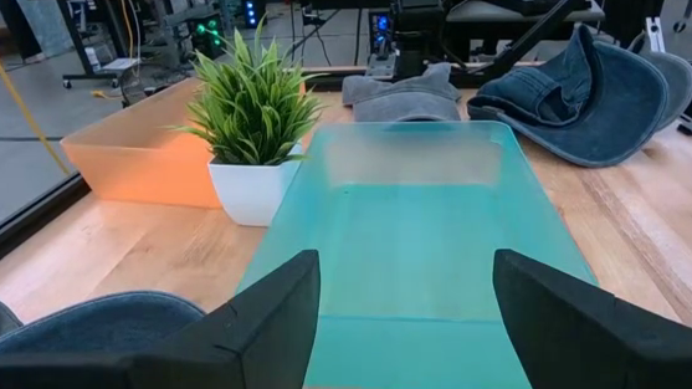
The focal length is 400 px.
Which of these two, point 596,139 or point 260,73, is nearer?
point 260,73

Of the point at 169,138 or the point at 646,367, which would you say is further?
the point at 169,138

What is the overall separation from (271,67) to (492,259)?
0.234 metres

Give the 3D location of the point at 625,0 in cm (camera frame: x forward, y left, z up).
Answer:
(64.3, -46.9, 32.5)

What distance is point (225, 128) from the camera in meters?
0.320

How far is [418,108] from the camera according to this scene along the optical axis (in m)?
0.493

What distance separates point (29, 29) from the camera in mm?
4648

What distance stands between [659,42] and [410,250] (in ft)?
1.825

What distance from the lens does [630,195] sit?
37.6 centimetres

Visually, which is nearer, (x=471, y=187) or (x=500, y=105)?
(x=471, y=187)

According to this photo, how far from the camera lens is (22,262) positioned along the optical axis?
359 millimetres

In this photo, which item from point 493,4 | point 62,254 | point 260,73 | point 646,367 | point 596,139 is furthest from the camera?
point 493,4

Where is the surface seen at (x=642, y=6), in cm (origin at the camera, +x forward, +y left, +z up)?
(59.8, -46.4, 29.3)

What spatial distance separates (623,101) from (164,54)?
515.1cm

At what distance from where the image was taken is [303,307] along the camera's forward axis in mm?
88

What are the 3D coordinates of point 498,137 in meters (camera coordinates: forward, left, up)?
(0.377, -0.146, 0.055)

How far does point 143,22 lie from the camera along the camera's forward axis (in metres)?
4.675

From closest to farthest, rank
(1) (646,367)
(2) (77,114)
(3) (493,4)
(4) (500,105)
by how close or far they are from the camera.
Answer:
(1) (646,367) < (4) (500,105) < (3) (493,4) < (2) (77,114)

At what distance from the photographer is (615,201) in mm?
368

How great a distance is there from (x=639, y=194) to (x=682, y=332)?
1.293 ft

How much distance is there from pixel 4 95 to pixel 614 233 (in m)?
5.417

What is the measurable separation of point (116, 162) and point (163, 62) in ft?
16.201

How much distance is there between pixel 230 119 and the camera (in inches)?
12.44
